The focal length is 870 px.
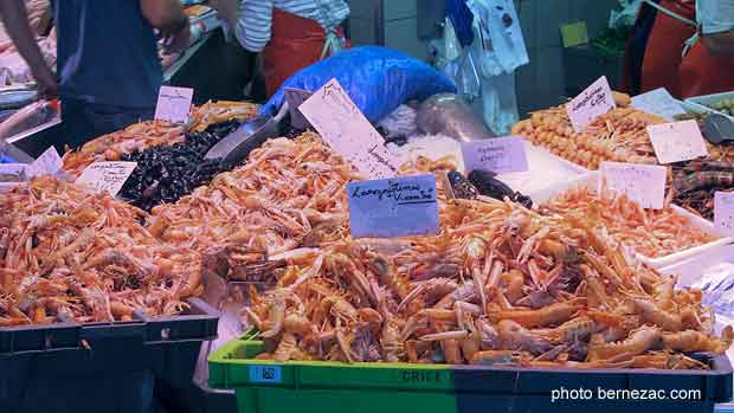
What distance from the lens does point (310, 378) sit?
1.63 m

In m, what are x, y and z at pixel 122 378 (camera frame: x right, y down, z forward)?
(-0.57, 0.40, 2.04)

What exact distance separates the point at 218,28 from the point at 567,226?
4.87 metres

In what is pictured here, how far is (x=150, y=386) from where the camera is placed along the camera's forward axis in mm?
2096

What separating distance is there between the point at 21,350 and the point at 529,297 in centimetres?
112

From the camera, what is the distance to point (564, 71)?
8.05 metres

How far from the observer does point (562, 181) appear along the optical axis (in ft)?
10.1

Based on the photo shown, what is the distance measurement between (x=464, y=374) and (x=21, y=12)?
11.1ft

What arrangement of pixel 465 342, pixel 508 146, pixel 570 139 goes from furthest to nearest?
pixel 570 139, pixel 508 146, pixel 465 342

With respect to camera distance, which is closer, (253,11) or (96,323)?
(96,323)

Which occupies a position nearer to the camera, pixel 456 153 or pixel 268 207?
pixel 268 207

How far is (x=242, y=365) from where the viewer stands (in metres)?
1.64

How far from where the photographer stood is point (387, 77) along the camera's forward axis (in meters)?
3.74

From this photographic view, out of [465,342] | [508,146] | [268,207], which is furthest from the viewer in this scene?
[508,146]

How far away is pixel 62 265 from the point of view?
2244 mm

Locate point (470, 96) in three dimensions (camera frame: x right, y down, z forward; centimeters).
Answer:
(74, -79, 625)

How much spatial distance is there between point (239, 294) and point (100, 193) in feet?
2.77

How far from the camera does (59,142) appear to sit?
14.2 feet

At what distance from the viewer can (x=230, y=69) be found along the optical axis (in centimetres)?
674

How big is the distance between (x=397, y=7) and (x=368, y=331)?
5.59 metres

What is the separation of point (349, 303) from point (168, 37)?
281 cm

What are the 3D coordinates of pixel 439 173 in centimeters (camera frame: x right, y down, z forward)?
(24, -11, 286)
